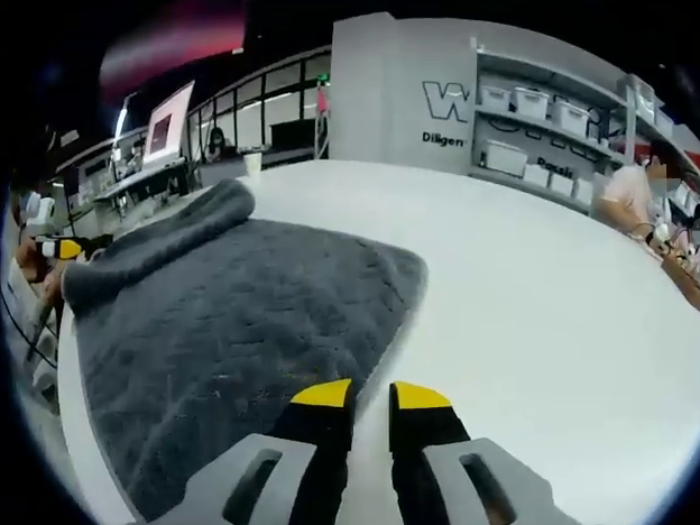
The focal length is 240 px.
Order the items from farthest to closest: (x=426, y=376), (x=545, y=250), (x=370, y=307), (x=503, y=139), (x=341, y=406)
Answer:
(x=503, y=139)
(x=545, y=250)
(x=370, y=307)
(x=426, y=376)
(x=341, y=406)

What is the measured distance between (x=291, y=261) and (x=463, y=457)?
8.83 inches

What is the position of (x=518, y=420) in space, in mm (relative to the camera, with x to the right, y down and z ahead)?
(93, 88, 85)

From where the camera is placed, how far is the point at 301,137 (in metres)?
3.083

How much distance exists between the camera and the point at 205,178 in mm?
1985

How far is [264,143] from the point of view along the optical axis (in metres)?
4.098

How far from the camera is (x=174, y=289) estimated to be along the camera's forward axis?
0.198 m

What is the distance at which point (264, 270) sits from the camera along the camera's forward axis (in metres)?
0.226

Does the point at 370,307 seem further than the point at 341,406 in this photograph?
Yes

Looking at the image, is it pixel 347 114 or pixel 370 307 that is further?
pixel 347 114

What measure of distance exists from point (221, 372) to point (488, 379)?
0.168m

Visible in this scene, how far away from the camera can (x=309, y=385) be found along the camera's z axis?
121 mm

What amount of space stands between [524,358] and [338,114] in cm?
302.2

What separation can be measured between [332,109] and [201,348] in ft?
9.974

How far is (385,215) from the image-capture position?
36.8 cm

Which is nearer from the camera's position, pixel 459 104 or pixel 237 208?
pixel 237 208

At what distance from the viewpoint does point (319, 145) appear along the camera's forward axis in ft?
8.607

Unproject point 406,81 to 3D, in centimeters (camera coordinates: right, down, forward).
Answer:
(59.6, -205.9, 204.2)

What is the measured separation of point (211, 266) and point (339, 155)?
9.263 feet

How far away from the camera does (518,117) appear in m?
1.263

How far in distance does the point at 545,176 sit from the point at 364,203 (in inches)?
82.33

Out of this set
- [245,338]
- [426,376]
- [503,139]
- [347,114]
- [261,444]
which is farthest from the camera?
[347,114]

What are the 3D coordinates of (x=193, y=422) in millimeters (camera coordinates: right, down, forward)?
(-92, 89, 90)
